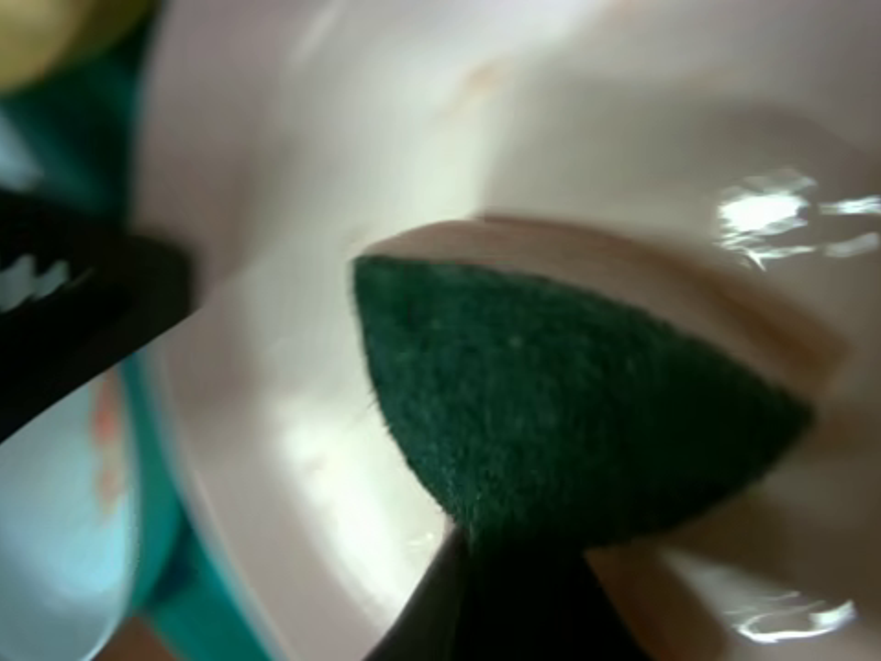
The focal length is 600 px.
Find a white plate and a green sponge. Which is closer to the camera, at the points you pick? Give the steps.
White plate: pixel (356, 120), depth: about 10.5 cm
Green sponge: pixel (580, 425), depth: about 7.3 cm
Comparison: 7.3 < 10.5
Answer: green sponge
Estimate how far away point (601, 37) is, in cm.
8.0
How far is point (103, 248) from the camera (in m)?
0.103
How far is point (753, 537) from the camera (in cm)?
8.4
